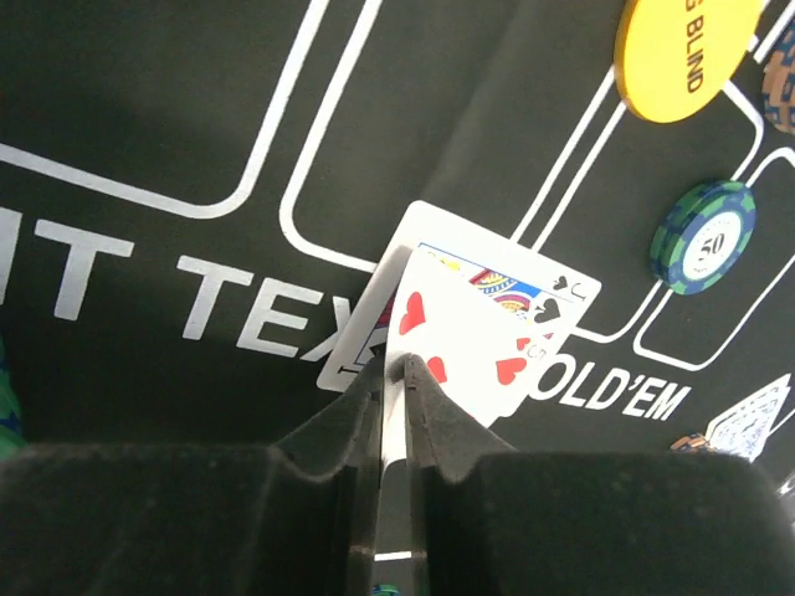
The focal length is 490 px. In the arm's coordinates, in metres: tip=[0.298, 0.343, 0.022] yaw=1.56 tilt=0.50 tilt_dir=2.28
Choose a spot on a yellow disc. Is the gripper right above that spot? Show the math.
Yellow disc: pixel (680, 49)
Spot straight below the gripper: (393, 367)
Gap right in the image ≈ 0.084 m
Gap up in the image ≈ 0.086 m
Image right, in the arm's axes = (cos(yaw), sin(yaw)) = (cos(1.56), sin(1.56)) = (0.011, 1.000)
Image up, in the arm's axes = (-sin(yaw), cos(yaw)) = (-1.000, 0.011)
Move = gap right · image right + gap up · image up = 0.084 · (0.011, 1.000) + 0.086 · (-1.000, 0.011) = (-0.085, 0.085) m
Target = tip + move = (0.298, 0.343) + (-0.085, 0.085) = (0.213, 0.428) m
Length of the move = √((-0.085)² + 0.085²) = 0.120 m
Lined up (within 0.02 m)? 0.120 ≥ 0.02, so no
